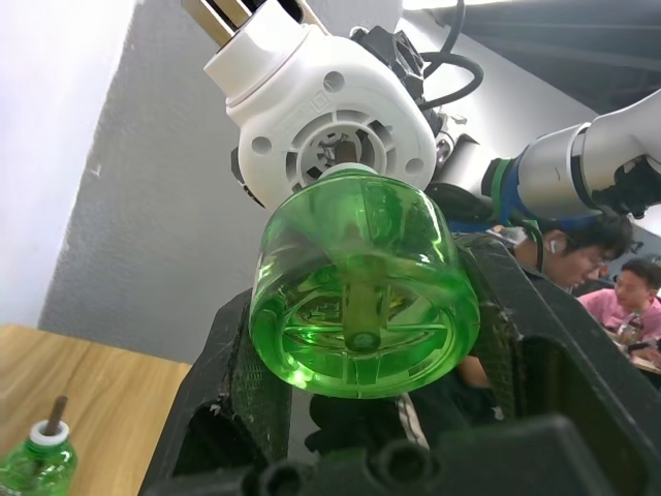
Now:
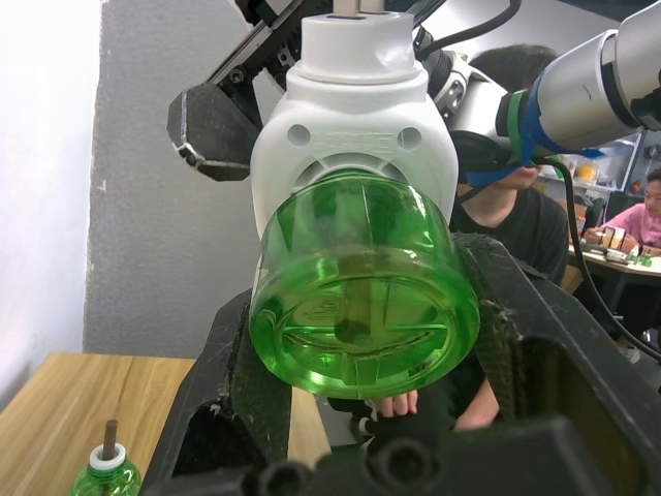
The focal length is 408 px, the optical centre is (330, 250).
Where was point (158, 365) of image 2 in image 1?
[115, 355]
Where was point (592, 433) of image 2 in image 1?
on the gripper
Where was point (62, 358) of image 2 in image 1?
[18, 331]
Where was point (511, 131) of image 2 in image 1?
[494, 193]
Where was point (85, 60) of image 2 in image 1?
[108, 50]
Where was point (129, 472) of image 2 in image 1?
[66, 454]
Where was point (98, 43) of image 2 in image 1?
[124, 37]
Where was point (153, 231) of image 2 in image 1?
[136, 224]
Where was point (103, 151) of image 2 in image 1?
[105, 137]
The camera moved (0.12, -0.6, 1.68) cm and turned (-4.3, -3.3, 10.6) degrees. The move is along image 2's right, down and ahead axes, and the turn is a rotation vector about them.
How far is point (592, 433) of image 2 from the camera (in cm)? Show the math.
In image 1: it moves with the camera, so can't triangulate
Estimated depth: about 6.3 cm
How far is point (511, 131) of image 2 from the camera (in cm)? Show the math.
In image 1: (494, 193)
Lens distortion: small
Corrected for the turn = (494, 193) rotated by (4.3, 3.3, -10.6) degrees = (508, 127)
Shift in y = 127 - 131 = -4 px, too small to triangulate
Estimated depth: about 29.0 cm
